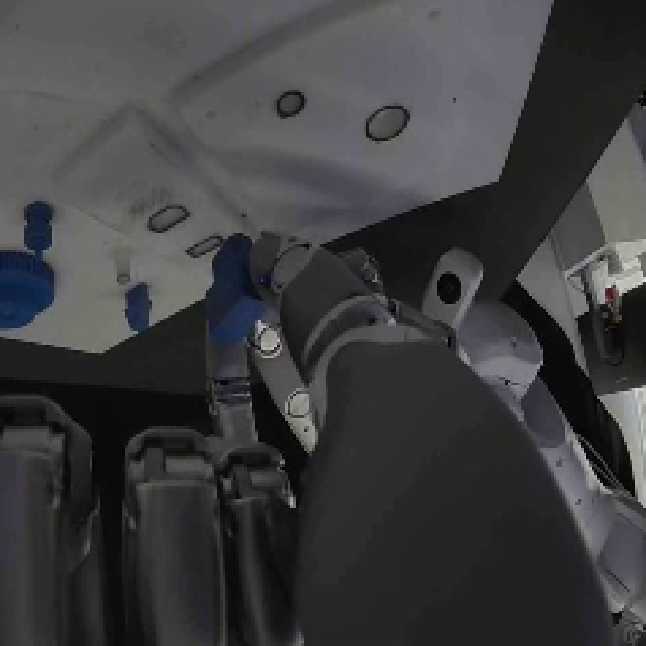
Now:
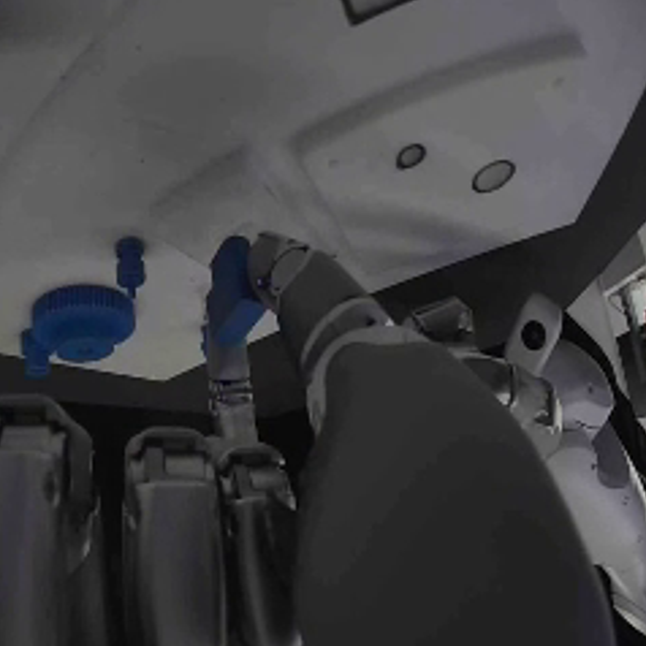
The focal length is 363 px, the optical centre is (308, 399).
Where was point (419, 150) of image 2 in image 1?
[297, 97]
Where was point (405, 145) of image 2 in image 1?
[281, 92]
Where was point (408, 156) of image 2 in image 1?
[287, 103]
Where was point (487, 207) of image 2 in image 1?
[391, 158]
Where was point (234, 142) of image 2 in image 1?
[117, 104]
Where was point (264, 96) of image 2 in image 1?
[136, 57]
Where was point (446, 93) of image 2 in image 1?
[311, 35]
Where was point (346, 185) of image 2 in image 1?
[229, 138]
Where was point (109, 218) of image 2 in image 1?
[16, 185]
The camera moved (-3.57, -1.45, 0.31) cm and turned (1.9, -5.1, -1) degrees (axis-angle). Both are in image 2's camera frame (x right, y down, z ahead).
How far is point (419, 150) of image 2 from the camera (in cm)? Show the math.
Same point in image 1: (297, 97)
Lens distortion: too large to triangulate
Estimated depth ≈ 13.0 cm
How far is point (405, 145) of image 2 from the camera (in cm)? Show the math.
Same point in image 1: (281, 92)
Lens distortion: too large to triangulate
Estimated depth ≈ 12.6 cm
